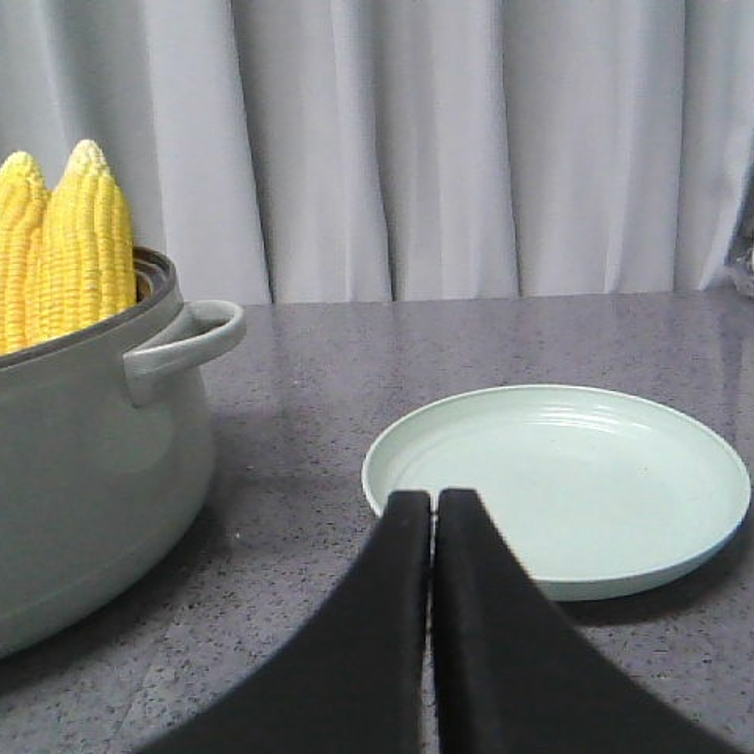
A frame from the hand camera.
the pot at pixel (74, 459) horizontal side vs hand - left
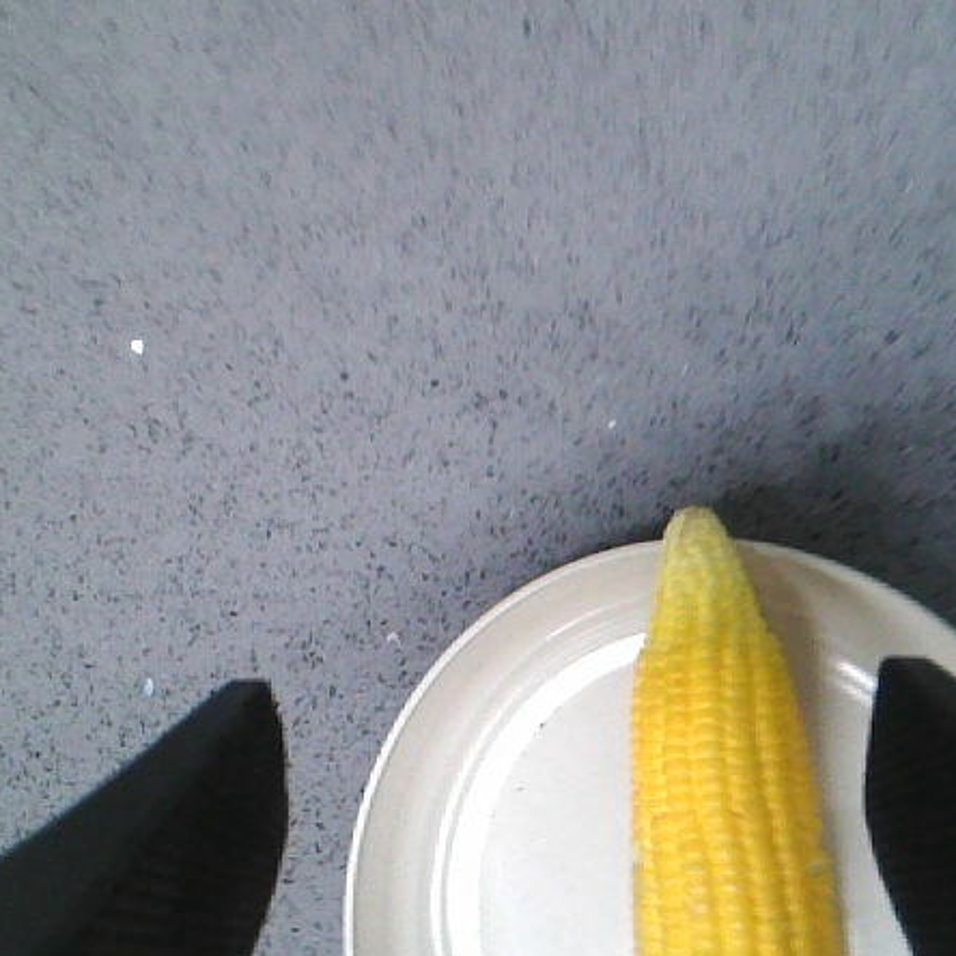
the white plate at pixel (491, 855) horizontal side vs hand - left
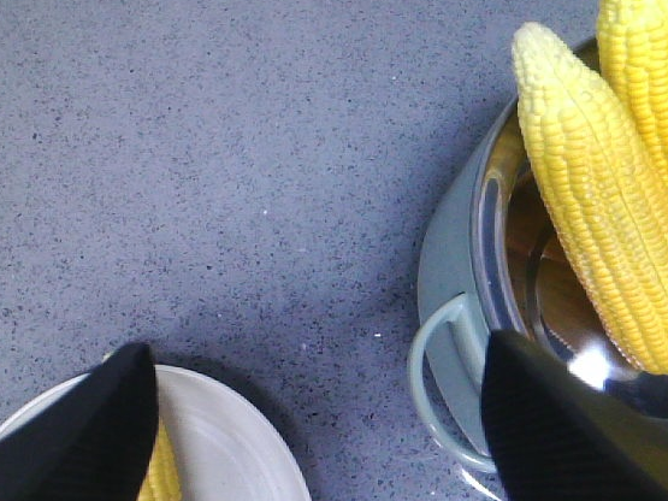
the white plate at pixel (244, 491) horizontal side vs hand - left
